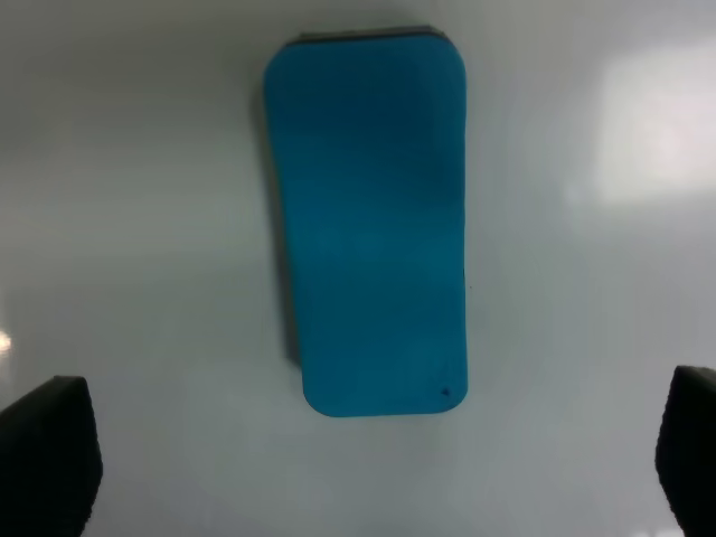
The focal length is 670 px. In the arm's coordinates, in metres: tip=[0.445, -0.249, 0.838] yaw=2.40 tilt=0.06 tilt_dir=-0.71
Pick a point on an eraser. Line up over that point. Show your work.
Eraser: pixel (368, 225)
Where the gripper would land: (387, 274)
Gap right in the picture ≈ -0.005 m
Gap up in the picture ≈ 0.014 m
Picture right, in the arm's axes = (cos(yaw), sin(yaw)) = (cos(2.40), sin(2.40)) = (-0.737, 0.675)
Picture up, in the arm's axes = (-sin(yaw), cos(yaw)) = (-0.675, -0.737)
Move = gap right × picture right + gap up × picture up = -0.005 × (-0.737, 0.675) + 0.014 × (-0.675, -0.737) = (-0.006, -0.014) m
Goal = tip + move = (0.445, -0.249) + (-0.006, -0.014) = (0.439, -0.263) m
Length of the move = √((-0.006)² + (-0.014)²) = 0.015 m
Already lined up (within 0.02 m)? 0.015 < 0.02, so yes
